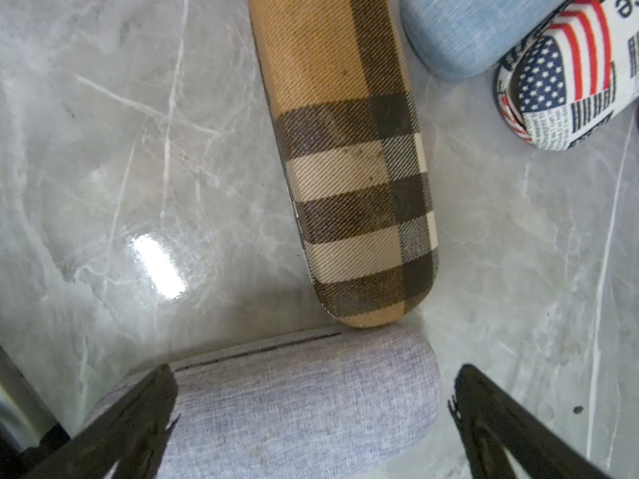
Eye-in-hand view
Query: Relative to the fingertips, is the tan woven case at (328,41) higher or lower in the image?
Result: higher
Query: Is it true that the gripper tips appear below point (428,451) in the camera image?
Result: no
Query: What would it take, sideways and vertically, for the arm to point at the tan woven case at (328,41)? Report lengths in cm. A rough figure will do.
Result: 1 right, 10 up
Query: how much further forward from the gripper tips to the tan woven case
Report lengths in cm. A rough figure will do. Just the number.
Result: 6
